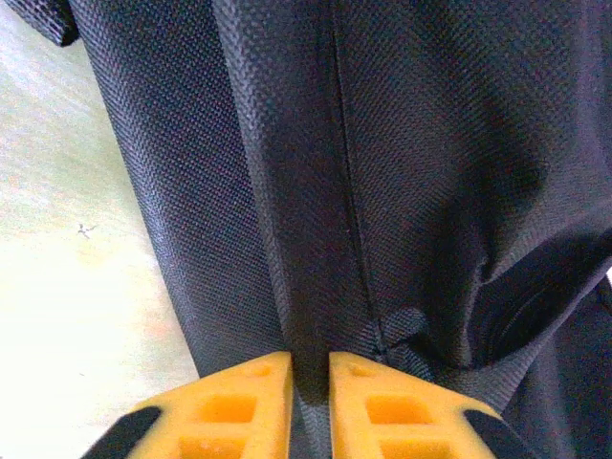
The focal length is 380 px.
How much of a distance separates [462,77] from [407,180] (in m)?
0.026

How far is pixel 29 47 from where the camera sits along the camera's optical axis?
0.306 ft

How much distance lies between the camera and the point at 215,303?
93 mm

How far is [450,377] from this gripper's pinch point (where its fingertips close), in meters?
0.044

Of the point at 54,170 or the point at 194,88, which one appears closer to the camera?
the point at 194,88

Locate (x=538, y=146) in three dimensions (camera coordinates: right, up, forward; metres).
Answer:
(0.055, 0.019, 0.088)

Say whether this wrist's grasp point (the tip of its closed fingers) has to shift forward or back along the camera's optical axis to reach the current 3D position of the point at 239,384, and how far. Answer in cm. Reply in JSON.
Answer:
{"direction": "back", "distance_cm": 2.2}

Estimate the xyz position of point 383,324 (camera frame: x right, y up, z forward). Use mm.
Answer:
(21, -26, 102)

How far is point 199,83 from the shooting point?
77 mm

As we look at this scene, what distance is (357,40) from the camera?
79 mm

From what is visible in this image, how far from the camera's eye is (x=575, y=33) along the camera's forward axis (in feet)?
0.248

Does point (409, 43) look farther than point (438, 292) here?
No

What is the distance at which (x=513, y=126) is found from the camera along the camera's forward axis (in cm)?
8.8

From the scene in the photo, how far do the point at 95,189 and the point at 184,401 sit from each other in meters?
0.072

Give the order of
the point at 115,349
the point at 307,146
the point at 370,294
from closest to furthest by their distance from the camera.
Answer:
1. the point at 307,146
2. the point at 370,294
3. the point at 115,349

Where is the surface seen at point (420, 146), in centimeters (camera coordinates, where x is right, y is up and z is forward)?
(2.8, 2.0, 9.3)

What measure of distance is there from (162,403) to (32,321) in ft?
0.207

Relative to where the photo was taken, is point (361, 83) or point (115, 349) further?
point (115, 349)

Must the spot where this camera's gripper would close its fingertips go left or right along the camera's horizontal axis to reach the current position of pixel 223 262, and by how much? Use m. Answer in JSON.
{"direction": "left", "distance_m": 0.021}

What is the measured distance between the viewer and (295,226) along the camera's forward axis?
0.078m

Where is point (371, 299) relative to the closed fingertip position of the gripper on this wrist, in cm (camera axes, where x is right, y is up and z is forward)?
(1.6, 1.1, 0.4)

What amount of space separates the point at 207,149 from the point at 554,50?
0.076 metres

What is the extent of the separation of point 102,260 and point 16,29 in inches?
2.50

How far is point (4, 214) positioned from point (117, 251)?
0.099ft

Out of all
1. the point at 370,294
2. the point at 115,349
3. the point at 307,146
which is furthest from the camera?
the point at 115,349

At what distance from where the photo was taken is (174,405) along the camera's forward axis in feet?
0.214

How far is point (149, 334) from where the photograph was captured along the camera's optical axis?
0.129 m
